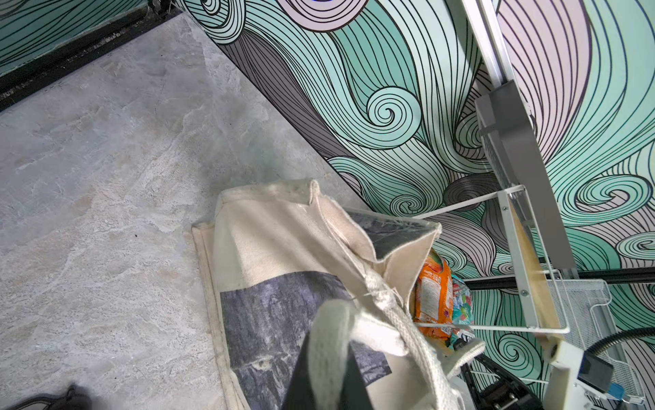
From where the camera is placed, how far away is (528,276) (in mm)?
310

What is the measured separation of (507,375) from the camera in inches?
10.80

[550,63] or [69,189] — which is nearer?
[69,189]

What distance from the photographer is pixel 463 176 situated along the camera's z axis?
58.6 cm

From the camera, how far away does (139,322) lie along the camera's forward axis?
28.0 cm

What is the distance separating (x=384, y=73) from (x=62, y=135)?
501 mm

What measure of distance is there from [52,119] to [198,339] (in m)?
0.310

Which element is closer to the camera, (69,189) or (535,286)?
(69,189)

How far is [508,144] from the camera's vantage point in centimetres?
33.2

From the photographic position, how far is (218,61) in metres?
0.456

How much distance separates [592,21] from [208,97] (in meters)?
0.607

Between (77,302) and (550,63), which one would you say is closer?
(77,302)

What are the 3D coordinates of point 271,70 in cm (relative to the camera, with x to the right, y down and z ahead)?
(-11.1, -28.7, 50.2)

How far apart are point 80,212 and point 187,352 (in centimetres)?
20.5

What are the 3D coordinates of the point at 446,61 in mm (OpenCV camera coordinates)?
(225, -253, 414)

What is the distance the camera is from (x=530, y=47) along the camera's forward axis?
369 millimetres

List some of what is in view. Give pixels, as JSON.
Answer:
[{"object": "strap", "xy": [380, 335]}]

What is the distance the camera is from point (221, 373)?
32.3 centimetres
